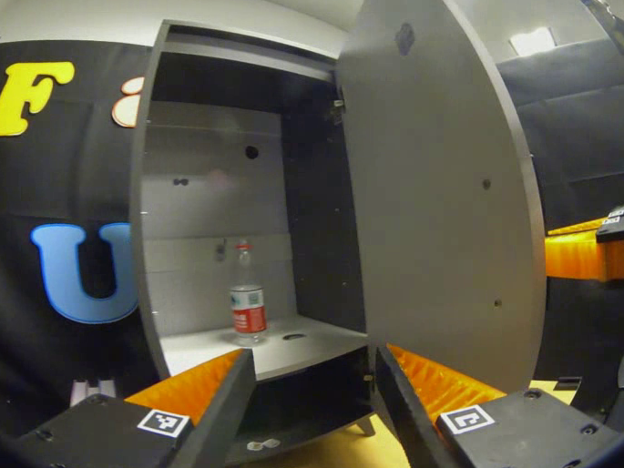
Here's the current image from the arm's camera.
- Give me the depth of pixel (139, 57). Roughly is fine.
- about 28 inches
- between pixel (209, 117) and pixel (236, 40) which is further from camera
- pixel (209, 117)
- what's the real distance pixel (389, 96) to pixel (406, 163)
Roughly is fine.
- about 5 inches
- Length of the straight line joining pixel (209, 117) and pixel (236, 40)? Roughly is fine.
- about 11 inches
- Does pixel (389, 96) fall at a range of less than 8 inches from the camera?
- no
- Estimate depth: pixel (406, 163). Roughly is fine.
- about 15 inches
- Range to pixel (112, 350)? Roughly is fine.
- about 23 inches
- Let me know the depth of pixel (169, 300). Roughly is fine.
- about 23 inches
